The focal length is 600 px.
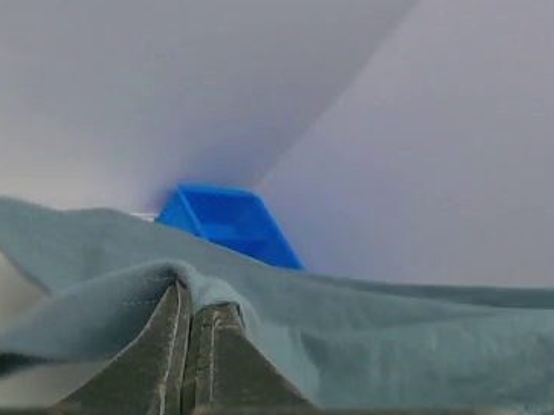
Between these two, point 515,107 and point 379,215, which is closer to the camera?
point 515,107

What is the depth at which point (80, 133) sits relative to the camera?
766mm

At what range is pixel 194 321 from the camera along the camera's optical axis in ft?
0.377

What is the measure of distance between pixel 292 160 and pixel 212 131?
8.53 inches

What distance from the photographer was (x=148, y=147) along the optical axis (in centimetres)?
86.9

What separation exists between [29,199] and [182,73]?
277mm

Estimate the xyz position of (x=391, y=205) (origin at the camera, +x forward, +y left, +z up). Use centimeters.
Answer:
(97.9, -18.3, 0.3)

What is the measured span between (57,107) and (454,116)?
574 millimetres

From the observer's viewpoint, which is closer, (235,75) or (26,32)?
(26,32)

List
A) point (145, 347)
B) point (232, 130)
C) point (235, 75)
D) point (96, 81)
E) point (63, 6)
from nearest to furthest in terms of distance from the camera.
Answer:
point (145, 347)
point (63, 6)
point (96, 81)
point (235, 75)
point (232, 130)

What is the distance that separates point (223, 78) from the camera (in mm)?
837

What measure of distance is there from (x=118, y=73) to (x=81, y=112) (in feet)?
0.227

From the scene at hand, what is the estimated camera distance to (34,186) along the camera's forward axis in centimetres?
79.7

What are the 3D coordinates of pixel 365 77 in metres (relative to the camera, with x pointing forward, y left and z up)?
(1.013, -0.145, 0.216)

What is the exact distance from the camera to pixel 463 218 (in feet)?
2.994

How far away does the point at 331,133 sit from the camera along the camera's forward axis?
3.443ft

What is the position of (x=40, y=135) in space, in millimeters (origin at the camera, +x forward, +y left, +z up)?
(730, 296, 91)

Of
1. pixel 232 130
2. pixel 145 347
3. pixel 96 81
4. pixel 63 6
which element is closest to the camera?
pixel 145 347

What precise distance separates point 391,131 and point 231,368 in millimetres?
924

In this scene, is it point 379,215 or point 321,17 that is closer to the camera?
point 321,17

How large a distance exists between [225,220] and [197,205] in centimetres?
8.7

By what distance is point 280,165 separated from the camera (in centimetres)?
111.4

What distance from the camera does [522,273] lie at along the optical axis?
2.823 ft
